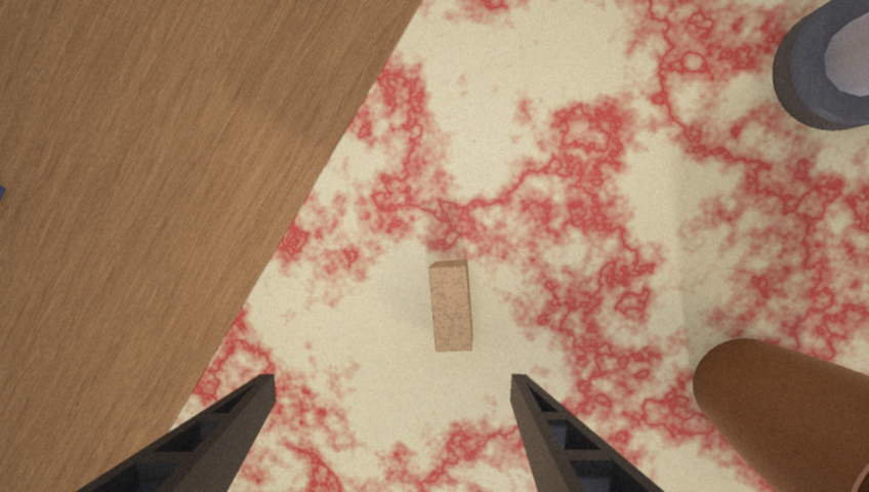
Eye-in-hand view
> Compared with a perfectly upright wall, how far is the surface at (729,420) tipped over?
4 deg
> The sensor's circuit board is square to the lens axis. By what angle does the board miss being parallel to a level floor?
8 deg
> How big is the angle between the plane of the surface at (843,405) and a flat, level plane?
89 deg
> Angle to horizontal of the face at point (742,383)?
86 deg
